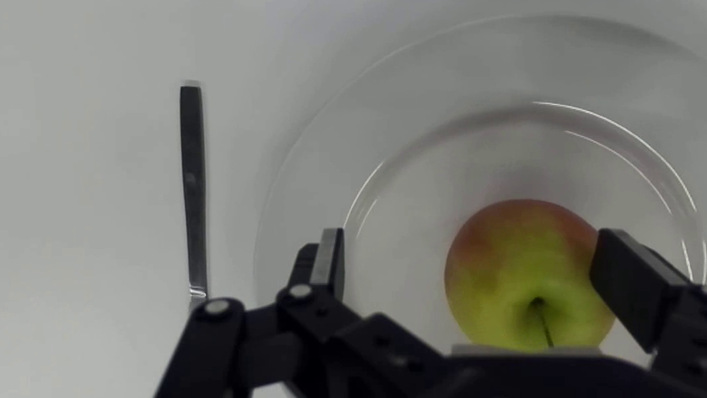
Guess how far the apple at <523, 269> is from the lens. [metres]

0.165 m, roughly.

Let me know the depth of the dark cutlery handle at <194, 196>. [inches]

The depth is 9.8 in.

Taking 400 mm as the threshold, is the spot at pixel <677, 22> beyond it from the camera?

No.

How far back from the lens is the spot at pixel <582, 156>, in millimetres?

It's 211 mm away.

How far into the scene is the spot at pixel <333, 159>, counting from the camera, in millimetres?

I'd say 218 mm.

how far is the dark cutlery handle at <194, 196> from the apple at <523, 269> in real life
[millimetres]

Close to 171 mm.

